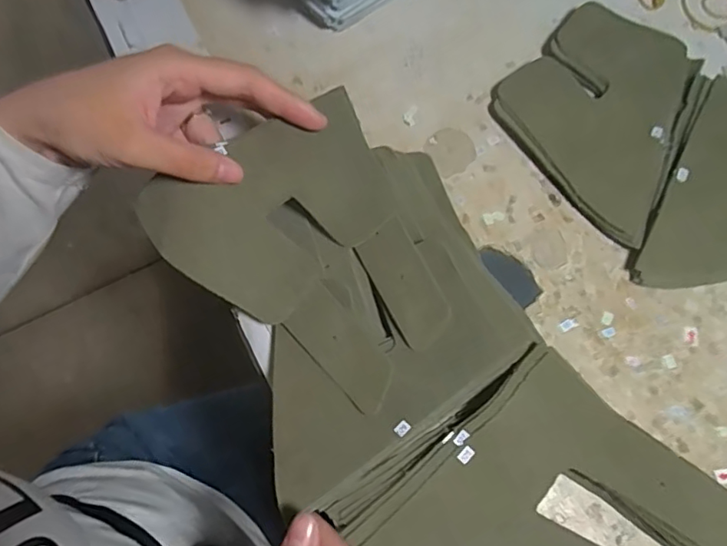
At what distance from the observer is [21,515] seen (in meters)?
0.192

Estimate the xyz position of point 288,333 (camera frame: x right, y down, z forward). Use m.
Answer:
(-0.041, 0.033, 0.297)

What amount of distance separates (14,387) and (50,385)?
7.0 centimetres

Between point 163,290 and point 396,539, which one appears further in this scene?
point 163,290

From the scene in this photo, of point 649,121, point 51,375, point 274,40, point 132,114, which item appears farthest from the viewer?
point 51,375

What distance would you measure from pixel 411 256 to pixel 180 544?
23.3 cm

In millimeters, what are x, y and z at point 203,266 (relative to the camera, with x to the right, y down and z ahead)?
(-85, -4, 290)

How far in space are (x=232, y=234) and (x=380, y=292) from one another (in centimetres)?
8.5

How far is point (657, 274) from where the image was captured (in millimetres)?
318

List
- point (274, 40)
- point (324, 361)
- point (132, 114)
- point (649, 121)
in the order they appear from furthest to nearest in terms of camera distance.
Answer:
point (274, 40) → point (649, 121) → point (324, 361) → point (132, 114)

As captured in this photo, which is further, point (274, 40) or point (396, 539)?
point (274, 40)

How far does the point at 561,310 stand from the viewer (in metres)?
0.319

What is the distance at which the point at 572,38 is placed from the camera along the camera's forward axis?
366mm

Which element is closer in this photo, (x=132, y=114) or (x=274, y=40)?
(x=132, y=114)

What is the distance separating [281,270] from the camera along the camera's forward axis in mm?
297

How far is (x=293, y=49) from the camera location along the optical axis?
1.242ft

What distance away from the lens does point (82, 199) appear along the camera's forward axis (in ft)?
3.884

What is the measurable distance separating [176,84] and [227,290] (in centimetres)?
10.5

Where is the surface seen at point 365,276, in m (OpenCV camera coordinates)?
(0.001, 0.002, 0.304)

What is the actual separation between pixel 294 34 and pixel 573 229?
0.224 metres

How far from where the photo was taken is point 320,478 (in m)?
0.270

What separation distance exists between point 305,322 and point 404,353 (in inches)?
2.17

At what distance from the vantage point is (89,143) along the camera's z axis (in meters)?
0.256
